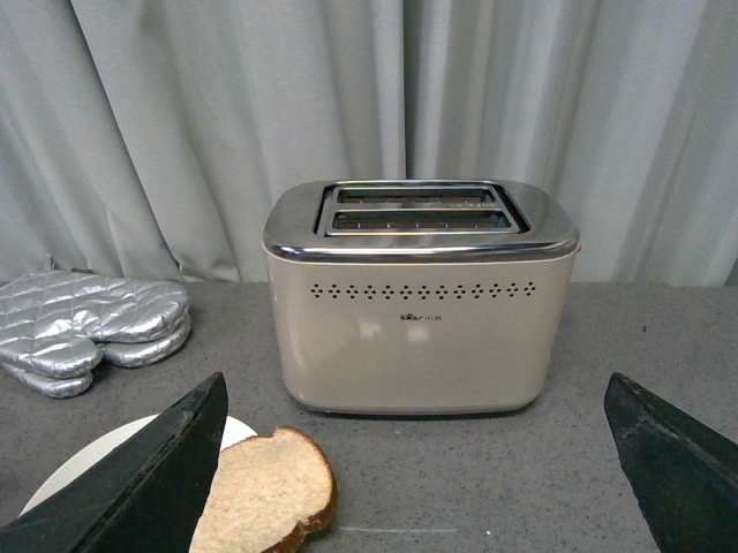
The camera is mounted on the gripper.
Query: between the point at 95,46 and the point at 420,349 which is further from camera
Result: point at 95,46
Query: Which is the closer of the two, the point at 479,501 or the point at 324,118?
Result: point at 479,501
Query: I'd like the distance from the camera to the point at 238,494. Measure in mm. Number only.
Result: 333
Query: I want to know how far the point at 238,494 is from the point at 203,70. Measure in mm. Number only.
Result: 442
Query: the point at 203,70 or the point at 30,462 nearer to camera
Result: point at 30,462
